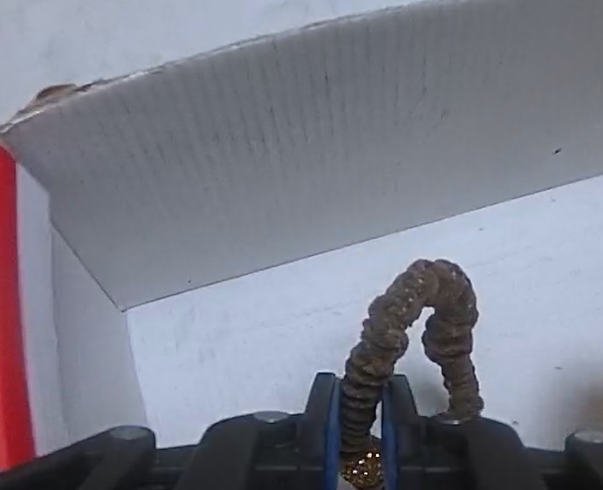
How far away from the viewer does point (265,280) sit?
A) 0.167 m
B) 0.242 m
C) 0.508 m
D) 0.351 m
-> B) 0.242 m
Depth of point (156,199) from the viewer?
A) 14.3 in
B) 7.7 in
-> B) 7.7 in
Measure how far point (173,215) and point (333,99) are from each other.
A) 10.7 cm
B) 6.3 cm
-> B) 6.3 cm
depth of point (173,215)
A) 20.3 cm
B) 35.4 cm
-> A) 20.3 cm
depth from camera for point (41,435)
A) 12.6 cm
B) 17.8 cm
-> A) 12.6 cm
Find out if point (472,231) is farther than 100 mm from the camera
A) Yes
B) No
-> A) Yes
